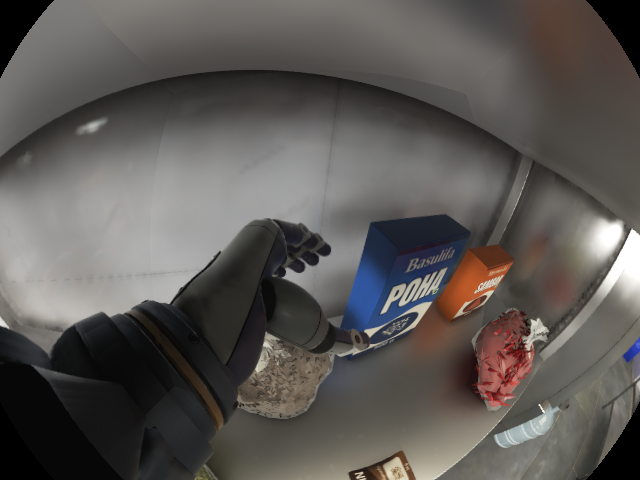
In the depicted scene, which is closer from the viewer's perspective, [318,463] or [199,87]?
[199,87]

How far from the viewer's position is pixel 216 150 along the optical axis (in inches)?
7.68

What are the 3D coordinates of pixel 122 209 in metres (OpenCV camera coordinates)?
(-0.240, -0.037, 0.183)

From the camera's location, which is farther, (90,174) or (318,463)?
(318,463)

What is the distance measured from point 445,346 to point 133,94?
60.5cm

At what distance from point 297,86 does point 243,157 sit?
9.5 cm

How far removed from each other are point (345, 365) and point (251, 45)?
39.3cm

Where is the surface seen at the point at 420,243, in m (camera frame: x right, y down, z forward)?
(0.099, 0.003, 0.198)

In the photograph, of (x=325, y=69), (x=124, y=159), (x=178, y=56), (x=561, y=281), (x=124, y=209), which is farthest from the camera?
(x=561, y=281)

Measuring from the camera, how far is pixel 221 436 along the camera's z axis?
18.6 cm

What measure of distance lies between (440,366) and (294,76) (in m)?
0.49

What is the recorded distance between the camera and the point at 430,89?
127 millimetres

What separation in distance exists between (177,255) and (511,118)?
387mm

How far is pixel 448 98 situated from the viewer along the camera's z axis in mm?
136

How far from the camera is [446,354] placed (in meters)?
0.33

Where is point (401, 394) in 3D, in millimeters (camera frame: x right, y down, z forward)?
(130, 247, 266)

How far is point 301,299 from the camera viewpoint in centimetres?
10.1

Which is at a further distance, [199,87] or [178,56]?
[199,87]

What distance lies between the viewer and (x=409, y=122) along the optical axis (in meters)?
0.24

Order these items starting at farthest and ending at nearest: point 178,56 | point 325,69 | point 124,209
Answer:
1. point 124,209
2. point 325,69
3. point 178,56

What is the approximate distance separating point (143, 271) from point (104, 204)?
0.11 meters

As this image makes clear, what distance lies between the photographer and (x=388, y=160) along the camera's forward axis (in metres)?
0.27

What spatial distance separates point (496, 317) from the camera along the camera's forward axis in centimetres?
39.7
